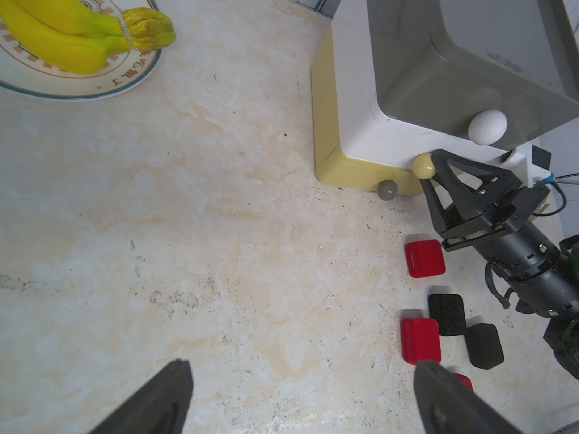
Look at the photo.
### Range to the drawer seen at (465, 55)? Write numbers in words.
Seven inches

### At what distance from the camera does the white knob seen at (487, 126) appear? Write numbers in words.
Nine inches

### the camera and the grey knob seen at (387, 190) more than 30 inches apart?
No

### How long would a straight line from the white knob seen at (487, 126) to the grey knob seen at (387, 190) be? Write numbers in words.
Five inches

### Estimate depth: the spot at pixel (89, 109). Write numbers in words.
Eleven inches

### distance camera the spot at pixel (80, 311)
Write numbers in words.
Nine inches

